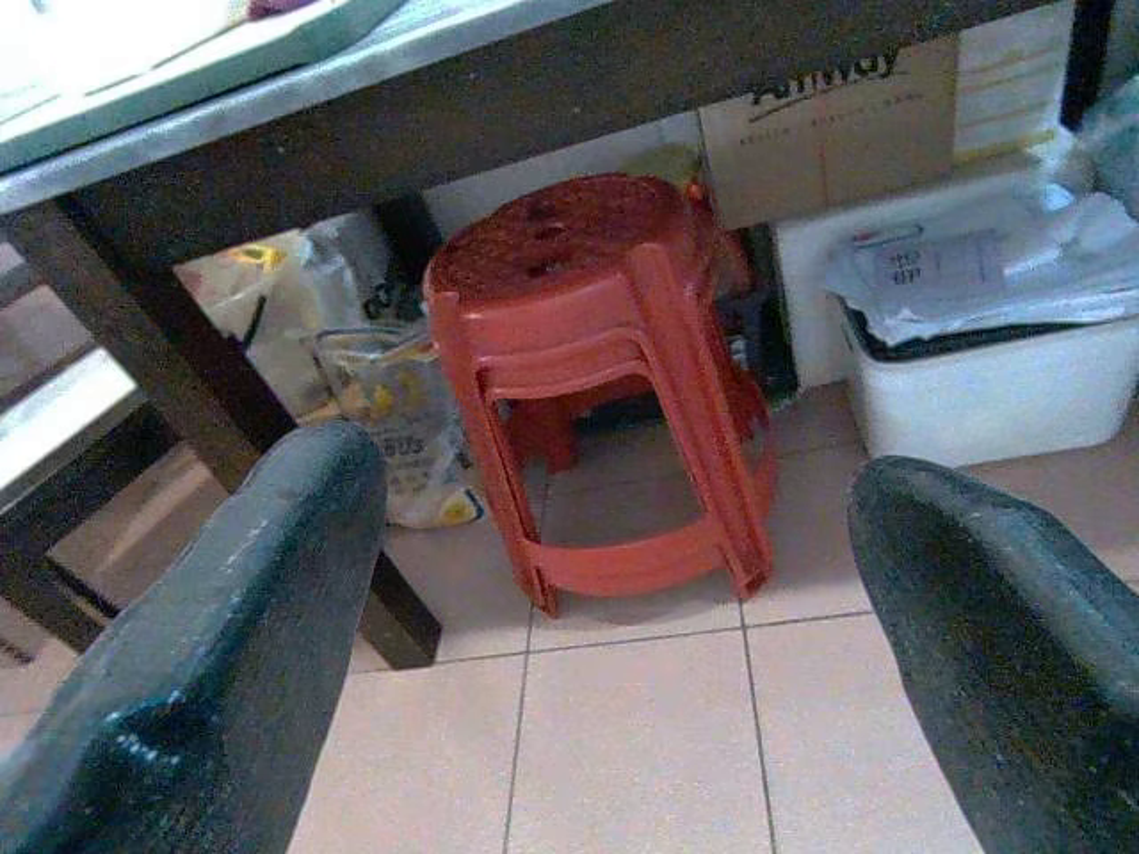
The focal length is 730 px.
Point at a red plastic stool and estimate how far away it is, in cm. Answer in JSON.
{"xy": [572, 294], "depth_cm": 68.3}
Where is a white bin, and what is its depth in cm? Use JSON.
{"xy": [1050, 392], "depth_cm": 86.3}
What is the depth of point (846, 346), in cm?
97.1
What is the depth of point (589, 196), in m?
0.837
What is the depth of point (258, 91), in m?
0.451
